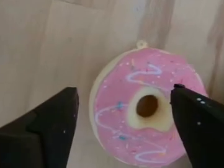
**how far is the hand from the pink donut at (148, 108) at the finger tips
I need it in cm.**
3.3 cm

